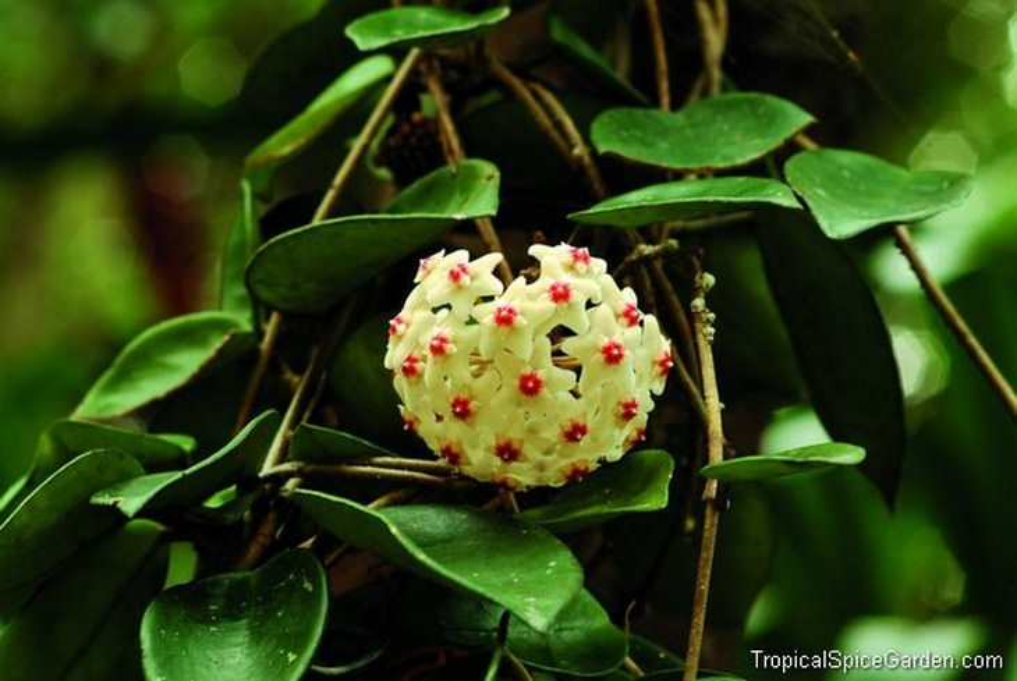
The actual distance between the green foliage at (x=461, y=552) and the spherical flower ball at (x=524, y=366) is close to 4.9cm.
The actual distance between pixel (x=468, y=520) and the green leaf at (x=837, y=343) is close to 15.8cm.
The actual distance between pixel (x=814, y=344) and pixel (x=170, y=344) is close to 20.1cm.
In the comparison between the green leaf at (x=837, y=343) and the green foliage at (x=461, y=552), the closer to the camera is the green foliage.
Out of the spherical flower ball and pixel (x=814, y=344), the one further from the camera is pixel (x=814, y=344).
